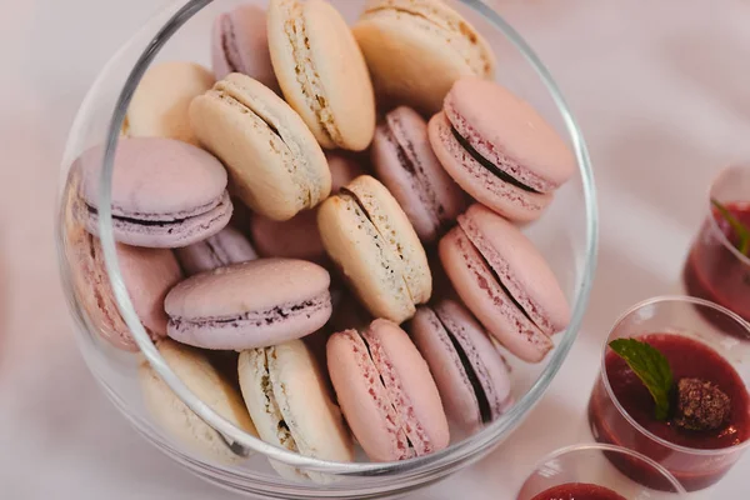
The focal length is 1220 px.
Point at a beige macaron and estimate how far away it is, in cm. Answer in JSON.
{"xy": [261, 146], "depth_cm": 33.4}
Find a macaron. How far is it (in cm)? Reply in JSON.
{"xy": [249, 304], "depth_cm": 32.3}
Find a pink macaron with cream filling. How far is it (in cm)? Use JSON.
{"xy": [505, 283], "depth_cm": 34.8}
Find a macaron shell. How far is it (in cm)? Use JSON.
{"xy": [156, 179], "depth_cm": 33.0}
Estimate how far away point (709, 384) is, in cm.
38.7
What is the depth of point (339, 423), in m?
0.335
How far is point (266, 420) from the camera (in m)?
0.325
